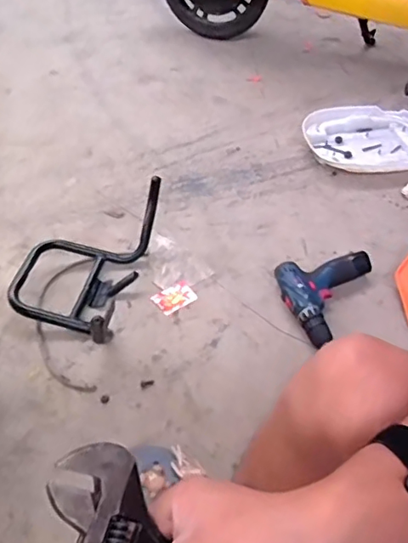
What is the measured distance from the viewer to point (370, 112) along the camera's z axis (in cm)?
134.5

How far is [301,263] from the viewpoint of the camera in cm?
104.2

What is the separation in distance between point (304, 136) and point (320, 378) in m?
1.042

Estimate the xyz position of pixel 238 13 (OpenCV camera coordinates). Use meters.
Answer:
(0.114, -0.857, 1.675)

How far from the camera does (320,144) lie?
1.292 m

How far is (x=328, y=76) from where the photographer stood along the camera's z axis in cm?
158.2

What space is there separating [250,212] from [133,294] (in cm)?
31.5

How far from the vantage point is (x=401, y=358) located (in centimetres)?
37.9

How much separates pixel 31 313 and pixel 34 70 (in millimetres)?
908

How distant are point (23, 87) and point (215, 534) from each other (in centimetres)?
143.9

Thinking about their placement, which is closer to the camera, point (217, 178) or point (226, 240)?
point (226, 240)

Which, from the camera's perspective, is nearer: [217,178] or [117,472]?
[117,472]

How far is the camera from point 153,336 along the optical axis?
3.079 feet

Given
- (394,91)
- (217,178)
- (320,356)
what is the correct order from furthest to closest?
(394,91) → (217,178) → (320,356)

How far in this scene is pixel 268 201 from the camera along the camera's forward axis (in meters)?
1.165

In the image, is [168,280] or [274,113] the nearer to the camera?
[168,280]

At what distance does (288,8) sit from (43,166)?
116.4 cm

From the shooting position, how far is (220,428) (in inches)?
32.59

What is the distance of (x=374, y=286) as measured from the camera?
0.997m

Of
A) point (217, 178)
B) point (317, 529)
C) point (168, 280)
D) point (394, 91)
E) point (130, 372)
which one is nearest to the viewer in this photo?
point (317, 529)

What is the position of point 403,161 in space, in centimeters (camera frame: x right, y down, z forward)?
(50.2, -27.9, 124.4)

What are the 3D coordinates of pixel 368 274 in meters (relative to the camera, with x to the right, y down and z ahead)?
(0.328, 0.004, 1.011)

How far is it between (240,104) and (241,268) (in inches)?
23.92
